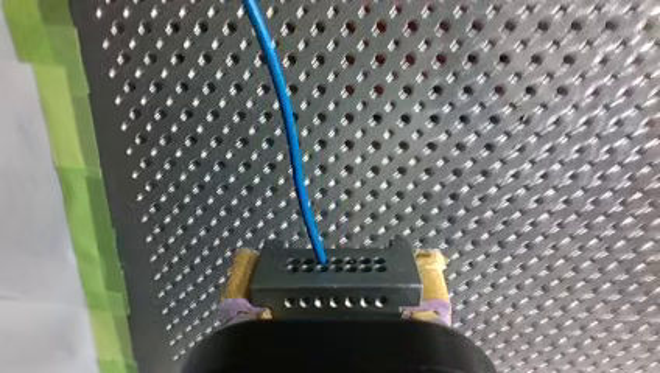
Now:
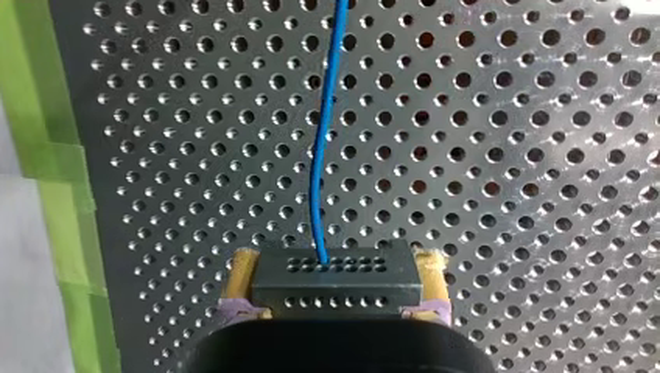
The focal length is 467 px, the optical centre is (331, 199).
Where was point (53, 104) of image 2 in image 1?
out of view
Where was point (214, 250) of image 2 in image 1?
[198, 130]
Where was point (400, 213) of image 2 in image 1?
[362, 87]
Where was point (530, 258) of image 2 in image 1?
[469, 125]
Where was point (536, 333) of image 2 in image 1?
[474, 192]
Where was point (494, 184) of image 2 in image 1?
[440, 58]
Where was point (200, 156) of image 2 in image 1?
[183, 36]
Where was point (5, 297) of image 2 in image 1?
[4, 183]
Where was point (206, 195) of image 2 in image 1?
[189, 75]
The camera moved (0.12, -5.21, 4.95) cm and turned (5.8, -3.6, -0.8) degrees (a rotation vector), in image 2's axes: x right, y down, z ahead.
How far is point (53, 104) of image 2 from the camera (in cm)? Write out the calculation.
Same point in image 1: out of view, so can't triangulate
Depth by eye ≈ 28.7 cm
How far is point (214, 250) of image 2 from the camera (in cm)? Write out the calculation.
Same point in image 1: (198, 130)
Lens distortion: small
With the camera's turn undone = (198, 130) rotated by (-5.8, 3.6, 0.8) degrees = (231, 177)
Disparity in y = 177 - 250 = -73 px
Pixels from centre = 177 - 199 = -22 px
Depth = (focal length × move down - pixels from centre × move ahead) / disparity = (467 × (-5.21) - (-22) × 4.95) / (-73) = (-2433.07 - (-108.9)) / (-73) = -2324.17 / (-73) = 31.8 cm
